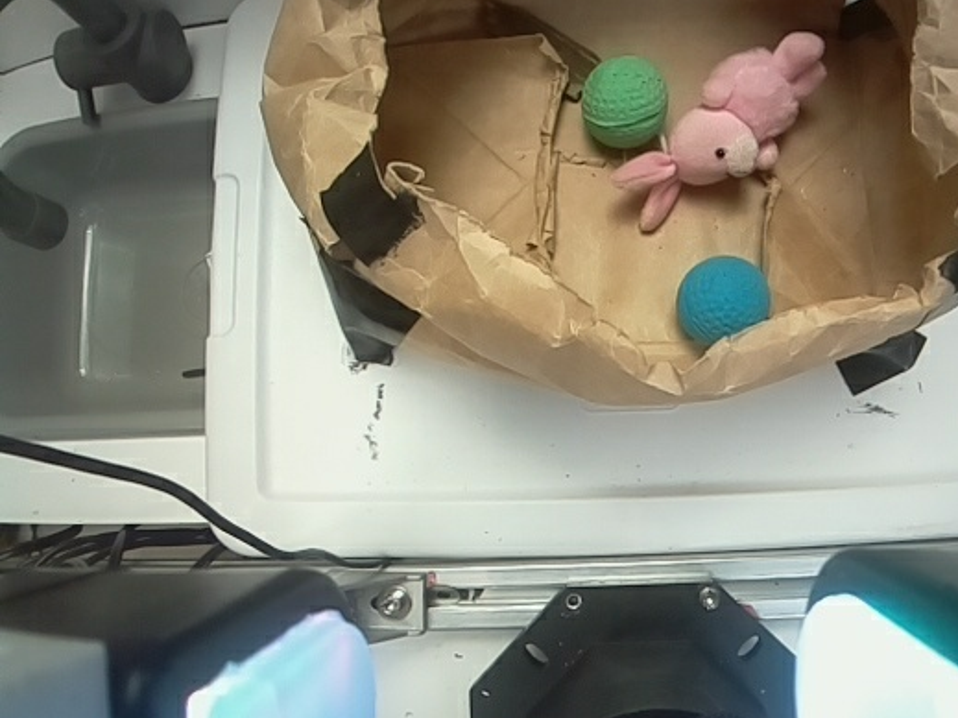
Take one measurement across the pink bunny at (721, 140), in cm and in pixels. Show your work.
Physical size: about 10.8 cm
Edges: (641, 224), (819, 39)
Size in pixels = sqrt((819 - 641)^2 + (224 - 39)^2) = 257 px
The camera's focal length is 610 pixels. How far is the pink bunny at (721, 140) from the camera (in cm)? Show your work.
Distance = focal length * physical size / size in pixels = 610 * 10.8 / 257 = 25.6 cm
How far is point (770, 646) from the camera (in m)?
0.252
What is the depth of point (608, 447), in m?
0.285
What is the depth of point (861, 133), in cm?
29.2
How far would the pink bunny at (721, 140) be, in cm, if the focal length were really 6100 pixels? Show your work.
Distance = focal length * physical size / size in pixels = 6100 * 10.8 / 257 = 256.3 cm
